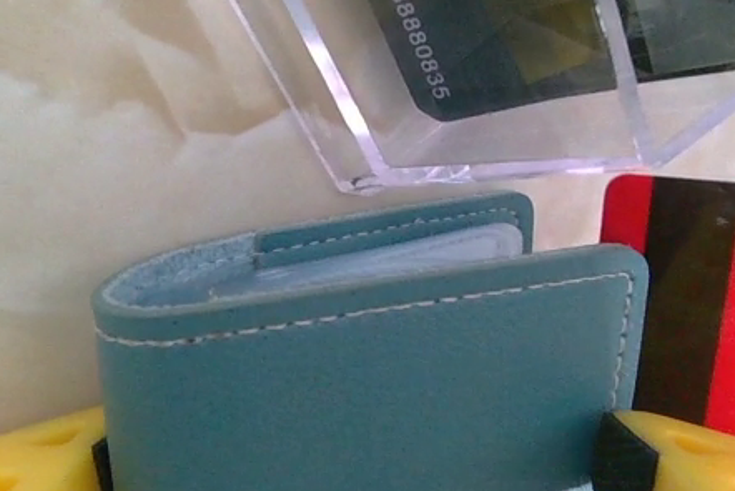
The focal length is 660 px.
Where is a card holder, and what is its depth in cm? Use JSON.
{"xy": [351, 365], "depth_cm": 7.3}
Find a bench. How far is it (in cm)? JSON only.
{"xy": [2, 47], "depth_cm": 7.7}
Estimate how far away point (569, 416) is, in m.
0.085
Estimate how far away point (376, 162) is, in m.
0.110
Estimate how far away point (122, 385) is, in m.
0.066
